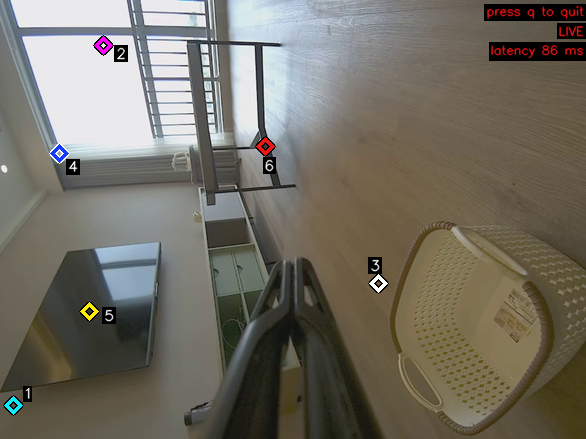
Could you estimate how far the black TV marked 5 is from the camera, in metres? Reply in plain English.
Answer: The camera sees the black TV marked 5 at a depth of 1.87 m.
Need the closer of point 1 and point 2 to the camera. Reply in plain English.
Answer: Of point 1 and point 2, the shallower in depth is point 1.
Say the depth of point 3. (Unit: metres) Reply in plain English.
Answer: Relative to the camera, point 3 sits at a depth of 0.91 m.
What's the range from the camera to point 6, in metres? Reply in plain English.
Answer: The depth of point 6 is 1.72 m.
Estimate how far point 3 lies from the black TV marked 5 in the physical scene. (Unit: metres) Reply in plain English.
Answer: The Euclidean distance from the black TV marked 5 to point 3 measures 1.85 m.
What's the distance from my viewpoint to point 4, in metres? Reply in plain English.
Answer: The camera sees point 4 at a depth of 3.20 m.
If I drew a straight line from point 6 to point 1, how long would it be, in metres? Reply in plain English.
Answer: Point 6 and point 1 sit about 1.88 m from each other.
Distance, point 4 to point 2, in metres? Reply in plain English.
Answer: In the real scene, point 4 and point 2 are separated by 1.23 m, point to point.
